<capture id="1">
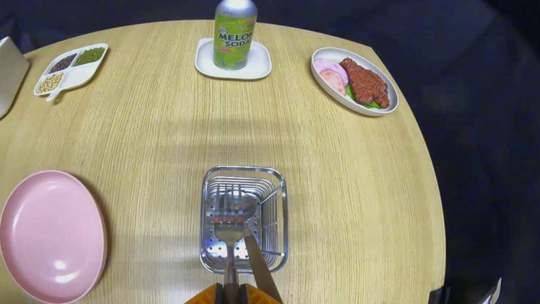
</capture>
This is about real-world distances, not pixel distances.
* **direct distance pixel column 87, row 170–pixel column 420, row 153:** 605 mm.
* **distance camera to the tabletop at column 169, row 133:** 323 mm.
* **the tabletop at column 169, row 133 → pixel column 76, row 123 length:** 173 mm.
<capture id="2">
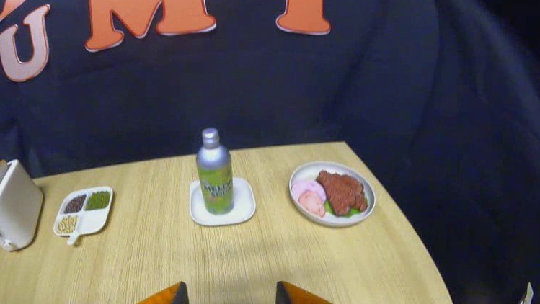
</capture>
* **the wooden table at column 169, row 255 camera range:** 364 mm.
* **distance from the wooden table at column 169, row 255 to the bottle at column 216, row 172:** 201 mm.
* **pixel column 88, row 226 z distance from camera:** 381 mm.
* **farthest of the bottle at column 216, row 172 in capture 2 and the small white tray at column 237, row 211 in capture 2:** The small white tray.
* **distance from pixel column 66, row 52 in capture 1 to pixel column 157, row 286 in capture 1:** 615 mm.
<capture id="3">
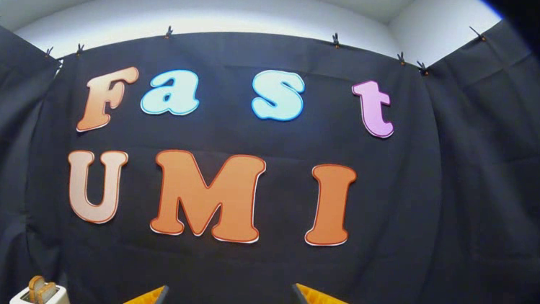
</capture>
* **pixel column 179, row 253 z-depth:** 651 mm.
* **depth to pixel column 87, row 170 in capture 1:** 263 mm.
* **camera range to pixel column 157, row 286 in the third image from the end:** 213 mm.
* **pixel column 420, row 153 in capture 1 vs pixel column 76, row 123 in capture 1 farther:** Pixel column 420, row 153 in capture 1.
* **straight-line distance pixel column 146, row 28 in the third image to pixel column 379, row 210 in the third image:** 1421 mm.
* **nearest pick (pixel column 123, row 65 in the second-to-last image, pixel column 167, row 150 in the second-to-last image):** Pixel column 123, row 65 in the second-to-last image.
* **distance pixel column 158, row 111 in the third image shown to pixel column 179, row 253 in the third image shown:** 578 mm.
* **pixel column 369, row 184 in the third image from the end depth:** 354 mm.
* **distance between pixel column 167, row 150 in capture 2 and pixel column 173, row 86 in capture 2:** 250 mm.
